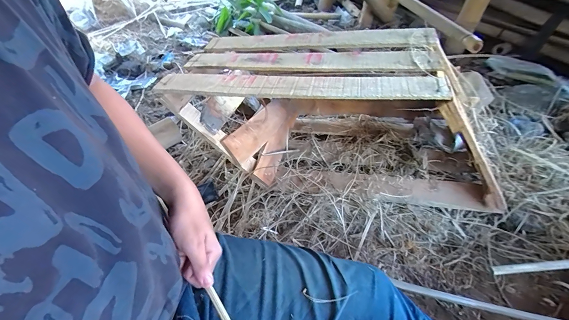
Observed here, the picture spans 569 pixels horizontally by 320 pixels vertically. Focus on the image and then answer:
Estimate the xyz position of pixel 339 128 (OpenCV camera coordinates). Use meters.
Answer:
(0.183, -0.105, 0.888)

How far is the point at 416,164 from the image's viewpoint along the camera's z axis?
73.6 centimetres

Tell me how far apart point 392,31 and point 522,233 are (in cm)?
60.2

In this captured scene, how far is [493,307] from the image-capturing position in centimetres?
53.4

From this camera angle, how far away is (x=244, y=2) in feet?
5.21

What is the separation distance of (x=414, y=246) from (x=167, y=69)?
4.326ft

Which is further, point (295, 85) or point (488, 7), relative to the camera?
point (488, 7)

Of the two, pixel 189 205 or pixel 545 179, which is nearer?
pixel 189 205

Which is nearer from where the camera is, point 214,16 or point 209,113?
point 209,113

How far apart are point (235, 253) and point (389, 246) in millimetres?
430

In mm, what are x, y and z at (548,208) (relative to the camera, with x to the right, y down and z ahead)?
(632, 116, 645)

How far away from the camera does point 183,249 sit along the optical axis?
1.079 ft

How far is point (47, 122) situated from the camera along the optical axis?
0.18 meters

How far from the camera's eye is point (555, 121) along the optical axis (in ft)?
3.08

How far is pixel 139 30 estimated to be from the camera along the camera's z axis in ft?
5.36

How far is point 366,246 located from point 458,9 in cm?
142.0

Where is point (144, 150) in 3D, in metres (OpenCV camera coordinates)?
(-0.183, -0.013, 0.352)

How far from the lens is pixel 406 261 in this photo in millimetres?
640

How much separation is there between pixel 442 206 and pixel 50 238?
2.487 ft

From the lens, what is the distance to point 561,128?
3.189 ft

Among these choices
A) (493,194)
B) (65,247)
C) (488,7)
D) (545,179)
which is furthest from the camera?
(488,7)

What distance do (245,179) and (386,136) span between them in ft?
1.40

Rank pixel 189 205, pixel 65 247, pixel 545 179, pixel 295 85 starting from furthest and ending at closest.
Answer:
pixel 545 179, pixel 295 85, pixel 189 205, pixel 65 247
